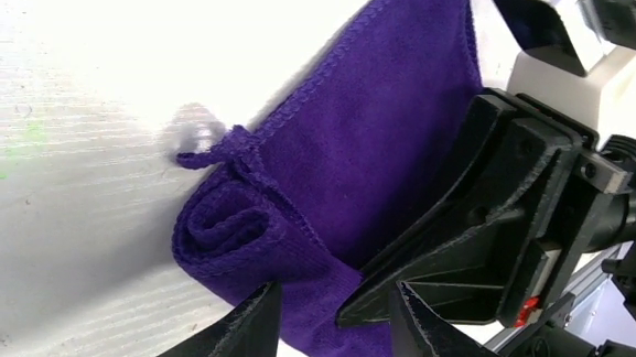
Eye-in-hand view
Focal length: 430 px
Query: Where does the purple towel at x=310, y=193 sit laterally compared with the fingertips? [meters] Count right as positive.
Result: -0.013
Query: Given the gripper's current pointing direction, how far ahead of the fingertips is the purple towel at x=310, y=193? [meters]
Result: 0.050
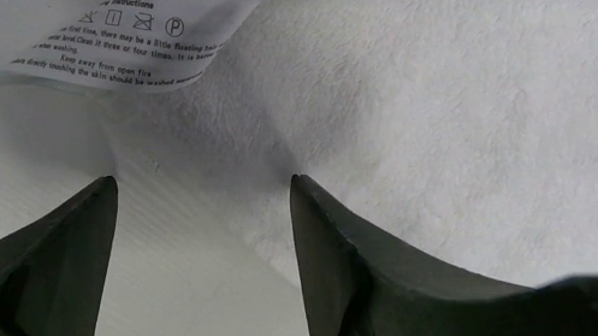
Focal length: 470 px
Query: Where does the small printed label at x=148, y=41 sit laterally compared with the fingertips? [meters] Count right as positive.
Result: -0.013
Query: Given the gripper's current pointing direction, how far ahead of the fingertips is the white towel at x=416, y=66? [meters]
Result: 0.022
